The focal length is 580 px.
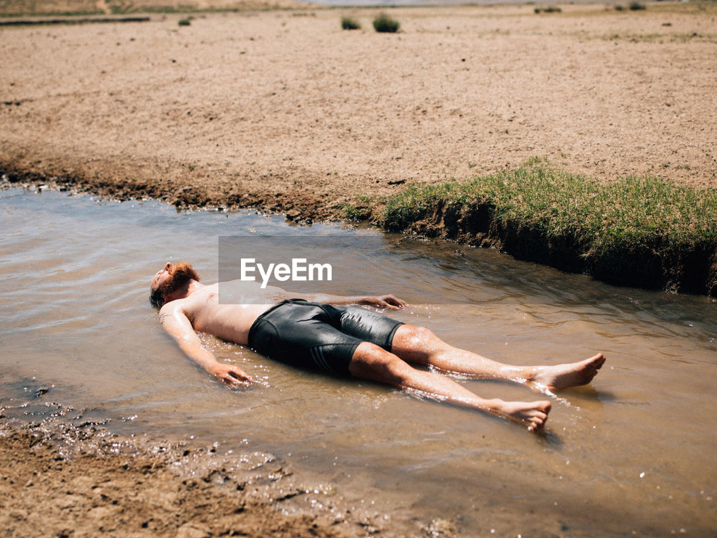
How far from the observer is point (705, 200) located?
237 inches

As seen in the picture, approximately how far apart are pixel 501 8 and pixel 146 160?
48.3 metres

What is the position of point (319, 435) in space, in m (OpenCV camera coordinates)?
(-0.23, 0.98, 3.42)

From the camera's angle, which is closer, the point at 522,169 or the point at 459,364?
the point at 459,364

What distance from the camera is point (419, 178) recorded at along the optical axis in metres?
7.92

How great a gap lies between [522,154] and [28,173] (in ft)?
26.4

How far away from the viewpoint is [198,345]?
4.35 meters

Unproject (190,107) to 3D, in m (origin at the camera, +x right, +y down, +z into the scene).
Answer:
(-3.40, -3.28, 11.77)

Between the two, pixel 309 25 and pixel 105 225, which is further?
pixel 309 25

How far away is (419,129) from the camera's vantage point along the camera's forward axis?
9.65 metres

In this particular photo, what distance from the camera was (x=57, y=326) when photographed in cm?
505

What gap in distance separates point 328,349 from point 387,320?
1.86 feet

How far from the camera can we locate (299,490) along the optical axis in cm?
297

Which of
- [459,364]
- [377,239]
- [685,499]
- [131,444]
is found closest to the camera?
[685,499]

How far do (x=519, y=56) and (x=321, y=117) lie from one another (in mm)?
5440

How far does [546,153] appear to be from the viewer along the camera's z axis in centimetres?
811

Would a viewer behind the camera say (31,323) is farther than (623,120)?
No

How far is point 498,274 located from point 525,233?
0.70 metres

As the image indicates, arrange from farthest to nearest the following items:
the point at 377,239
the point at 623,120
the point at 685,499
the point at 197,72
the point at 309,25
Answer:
the point at 309,25 → the point at 197,72 → the point at 623,120 → the point at 377,239 → the point at 685,499

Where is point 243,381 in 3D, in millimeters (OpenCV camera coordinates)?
(-781, 764, 3951)

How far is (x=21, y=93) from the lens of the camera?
536 inches

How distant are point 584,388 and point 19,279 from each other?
5549 mm

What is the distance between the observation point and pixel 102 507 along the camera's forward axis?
2892 millimetres
